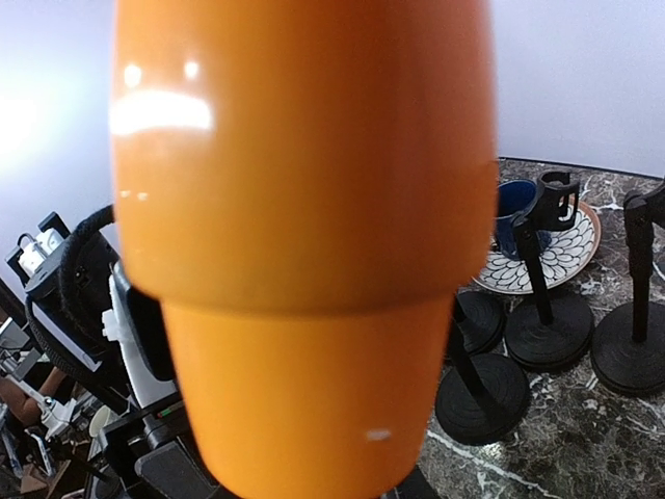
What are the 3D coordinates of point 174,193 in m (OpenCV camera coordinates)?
(-0.022, -0.008, 0.048)

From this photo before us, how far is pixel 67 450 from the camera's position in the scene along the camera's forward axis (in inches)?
20.37

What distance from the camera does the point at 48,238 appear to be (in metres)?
0.332

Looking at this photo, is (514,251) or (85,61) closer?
(514,251)

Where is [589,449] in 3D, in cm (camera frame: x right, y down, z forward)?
(24.4, 18.2, 22.6)

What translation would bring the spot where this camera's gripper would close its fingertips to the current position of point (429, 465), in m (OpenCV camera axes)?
(0.113, 0.177, 0.226)

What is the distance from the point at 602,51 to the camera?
0.356 m

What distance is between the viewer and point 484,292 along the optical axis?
1.465ft

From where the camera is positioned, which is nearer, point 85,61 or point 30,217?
point 85,61

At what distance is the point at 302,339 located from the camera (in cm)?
5.0

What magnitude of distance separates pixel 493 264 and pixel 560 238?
110 millimetres

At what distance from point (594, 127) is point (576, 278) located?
29.6 centimetres

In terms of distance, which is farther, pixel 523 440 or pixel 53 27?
pixel 53 27

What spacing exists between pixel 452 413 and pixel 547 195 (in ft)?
0.793

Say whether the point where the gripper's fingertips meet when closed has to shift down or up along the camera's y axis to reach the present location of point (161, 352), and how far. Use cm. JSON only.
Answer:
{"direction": "up", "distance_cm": 1.9}

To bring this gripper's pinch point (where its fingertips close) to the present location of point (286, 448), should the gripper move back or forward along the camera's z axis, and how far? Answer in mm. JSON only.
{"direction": "back", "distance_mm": 35}

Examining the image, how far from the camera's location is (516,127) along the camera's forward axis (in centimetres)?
63.9

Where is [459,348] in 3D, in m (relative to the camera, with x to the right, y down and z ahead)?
(0.124, 0.089, 0.298)

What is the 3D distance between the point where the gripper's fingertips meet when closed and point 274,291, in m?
0.066

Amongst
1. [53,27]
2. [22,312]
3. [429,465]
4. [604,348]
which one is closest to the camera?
[604,348]

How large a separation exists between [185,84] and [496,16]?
666 mm

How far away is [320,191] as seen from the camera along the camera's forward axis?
0.045m

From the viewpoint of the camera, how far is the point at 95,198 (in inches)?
21.66

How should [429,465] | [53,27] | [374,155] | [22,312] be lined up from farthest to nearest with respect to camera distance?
[22,312] > [53,27] > [429,465] > [374,155]

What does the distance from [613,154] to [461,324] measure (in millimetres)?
421

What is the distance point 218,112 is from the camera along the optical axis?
4.3 cm

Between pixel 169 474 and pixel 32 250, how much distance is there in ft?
1.256
